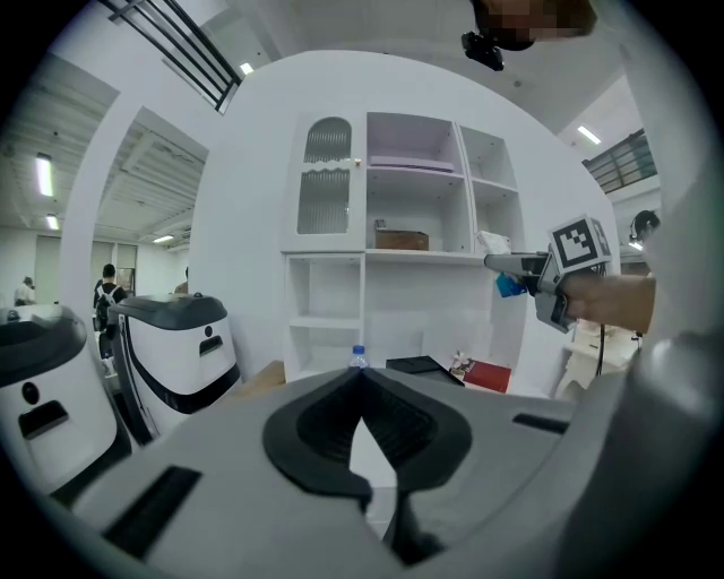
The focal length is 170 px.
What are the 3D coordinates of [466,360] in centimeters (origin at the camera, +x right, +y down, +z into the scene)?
(40.4, 28.6, 55.8)

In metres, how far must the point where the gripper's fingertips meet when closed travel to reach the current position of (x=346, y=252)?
0.483

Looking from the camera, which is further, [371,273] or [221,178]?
[221,178]

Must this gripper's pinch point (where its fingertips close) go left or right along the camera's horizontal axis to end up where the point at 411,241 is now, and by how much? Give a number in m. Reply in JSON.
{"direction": "right", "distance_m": 0.182}

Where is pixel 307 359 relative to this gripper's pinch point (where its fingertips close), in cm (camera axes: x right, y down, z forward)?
(-25.8, 29.1, 63.0)

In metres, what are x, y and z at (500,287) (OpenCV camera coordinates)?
(0.250, 0.004, 0.254)

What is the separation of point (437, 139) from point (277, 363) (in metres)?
1.469

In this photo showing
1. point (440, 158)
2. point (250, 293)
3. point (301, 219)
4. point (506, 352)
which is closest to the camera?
point (301, 219)

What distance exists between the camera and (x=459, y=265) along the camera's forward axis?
0.823 meters

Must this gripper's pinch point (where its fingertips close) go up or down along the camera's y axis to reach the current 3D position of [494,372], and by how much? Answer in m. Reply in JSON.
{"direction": "down", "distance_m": 0.320}

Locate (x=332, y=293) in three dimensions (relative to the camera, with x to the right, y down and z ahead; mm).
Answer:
(-143, 39, 837)

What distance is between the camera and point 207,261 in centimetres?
100.1

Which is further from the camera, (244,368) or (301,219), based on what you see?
(244,368)

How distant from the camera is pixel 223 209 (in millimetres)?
981

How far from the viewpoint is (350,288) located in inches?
32.83

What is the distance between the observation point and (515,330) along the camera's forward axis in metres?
0.604

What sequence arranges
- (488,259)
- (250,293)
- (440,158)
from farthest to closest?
1. (250,293)
2. (440,158)
3. (488,259)

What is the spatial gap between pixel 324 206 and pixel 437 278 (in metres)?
0.640

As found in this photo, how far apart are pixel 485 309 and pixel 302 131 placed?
48.92 inches

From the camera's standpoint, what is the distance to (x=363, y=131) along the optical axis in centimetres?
53.7

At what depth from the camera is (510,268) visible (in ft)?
0.718

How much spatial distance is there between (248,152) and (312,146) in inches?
35.80

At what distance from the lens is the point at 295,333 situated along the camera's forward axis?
0.640 metres

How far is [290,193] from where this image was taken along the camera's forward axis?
55.6 centimetres

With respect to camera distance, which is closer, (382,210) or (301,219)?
(301,219)

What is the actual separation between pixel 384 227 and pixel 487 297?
67.7 centimetres

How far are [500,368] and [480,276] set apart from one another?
47.6cm
